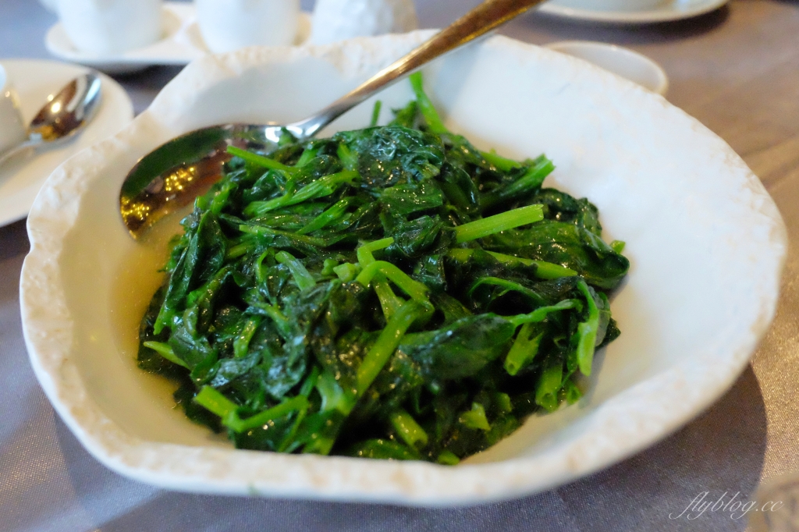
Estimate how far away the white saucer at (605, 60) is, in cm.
39.8
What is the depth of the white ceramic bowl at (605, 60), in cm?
39.8
